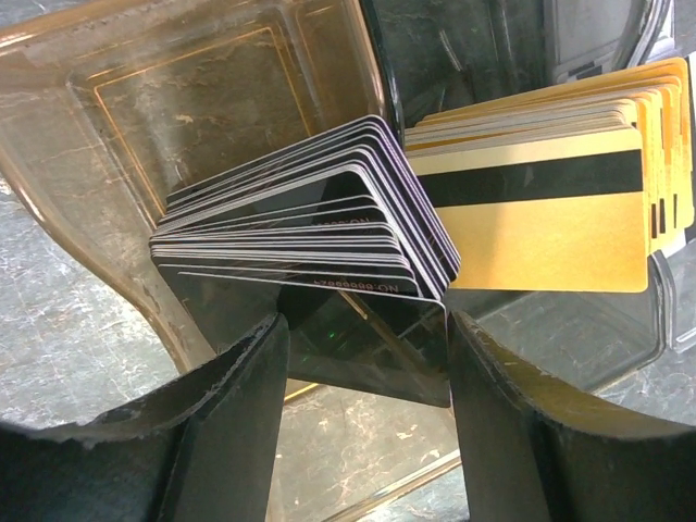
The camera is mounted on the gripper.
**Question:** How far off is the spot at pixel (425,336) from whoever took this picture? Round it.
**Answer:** 5 inches

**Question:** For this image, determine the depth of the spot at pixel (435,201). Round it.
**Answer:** 6 inches

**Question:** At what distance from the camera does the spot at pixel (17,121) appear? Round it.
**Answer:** 6 inches

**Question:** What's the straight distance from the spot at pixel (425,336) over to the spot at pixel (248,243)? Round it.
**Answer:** 2 inches

